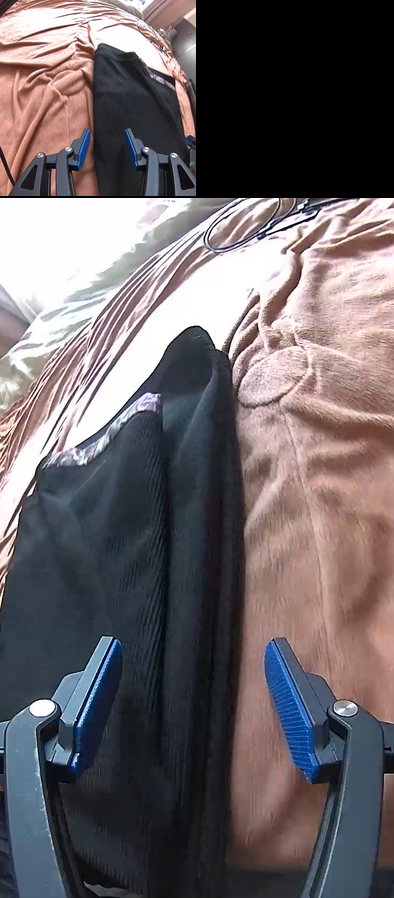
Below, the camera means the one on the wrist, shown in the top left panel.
The photo places the rumpled salmon-pink fleece blanket located at (35, 72) at a depth of 12.4 cm.
The camera is separated from the black ribbed knit garment located at (134, 97) by 14.3 cm.
The photo places the point at (78, 54) at a depth of 18.4 cm.
From the lens, the point at (94, 42) is about 22.7 cm away.
Measured in 3D, the distance from the rumpled salmon-pink fleece blanket located at (35, 72) to the black ribbed knit garment located at (134, 97) is 16.0 cm.
The depth of the point at (158, 30) is 104.9 cm.
